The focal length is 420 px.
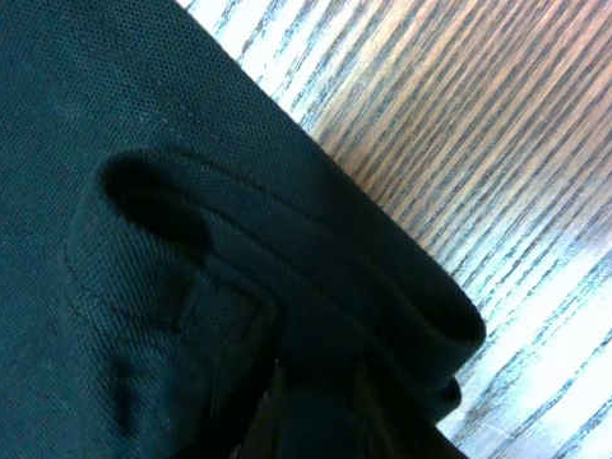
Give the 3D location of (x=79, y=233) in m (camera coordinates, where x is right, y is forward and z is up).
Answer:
(-0.046, 0.085, -0.001)

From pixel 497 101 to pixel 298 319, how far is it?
0.200 ft

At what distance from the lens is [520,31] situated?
0.079 metres

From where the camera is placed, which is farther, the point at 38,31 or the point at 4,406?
the point at 4,406

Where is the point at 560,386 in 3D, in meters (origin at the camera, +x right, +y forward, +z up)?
(0.059, 0.093, -0.036)

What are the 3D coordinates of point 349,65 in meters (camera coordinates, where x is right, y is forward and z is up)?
(0.009, 0.083, 0.033)

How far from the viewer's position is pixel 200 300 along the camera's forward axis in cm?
8.8

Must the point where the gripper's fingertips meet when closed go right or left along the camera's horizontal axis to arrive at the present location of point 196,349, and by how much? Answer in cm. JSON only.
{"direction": "left", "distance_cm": 2.6}

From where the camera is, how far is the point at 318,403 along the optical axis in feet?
0.303

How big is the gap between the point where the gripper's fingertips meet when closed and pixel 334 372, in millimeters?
6

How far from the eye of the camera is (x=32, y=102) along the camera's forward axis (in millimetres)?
87

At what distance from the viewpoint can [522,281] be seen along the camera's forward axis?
0.292ft

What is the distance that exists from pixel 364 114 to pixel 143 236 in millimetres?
51

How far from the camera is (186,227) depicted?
89mm

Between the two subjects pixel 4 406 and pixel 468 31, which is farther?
pixel 4 406

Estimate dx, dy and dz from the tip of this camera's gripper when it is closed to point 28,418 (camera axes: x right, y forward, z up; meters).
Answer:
(-0.072, 0.010, -0.013)

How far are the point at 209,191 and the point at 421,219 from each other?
46 millimetres

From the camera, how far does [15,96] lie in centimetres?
8.7

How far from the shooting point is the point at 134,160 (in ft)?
0.284

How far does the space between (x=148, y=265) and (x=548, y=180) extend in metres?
0.084

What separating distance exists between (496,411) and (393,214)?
0.053m

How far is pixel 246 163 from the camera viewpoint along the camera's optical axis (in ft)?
0.284

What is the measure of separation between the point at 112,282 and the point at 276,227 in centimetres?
3.4
